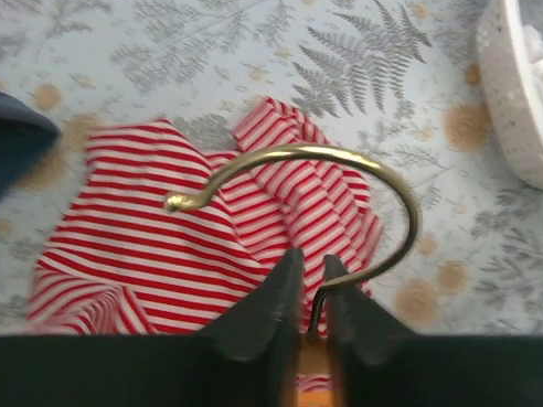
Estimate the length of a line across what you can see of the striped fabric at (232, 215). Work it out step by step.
True size ≈ 22.7 cm
Edges: (61, 223), (368, 209)
Size in pixels = √((368 − 61)² + (223 − 209)²) = 307 px
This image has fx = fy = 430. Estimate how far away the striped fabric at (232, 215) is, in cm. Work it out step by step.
Depth = focal length × true size / size in pixels = 430 × 22.7 / 307 = 31.8 cm
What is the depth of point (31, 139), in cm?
30.4
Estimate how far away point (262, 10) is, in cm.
38.0
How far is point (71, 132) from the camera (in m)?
0.336
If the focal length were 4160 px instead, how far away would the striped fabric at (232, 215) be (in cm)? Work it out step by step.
Depth = focal length × true size / size in pixels = 4160 × 22.7 / 307 = 307.6 cm
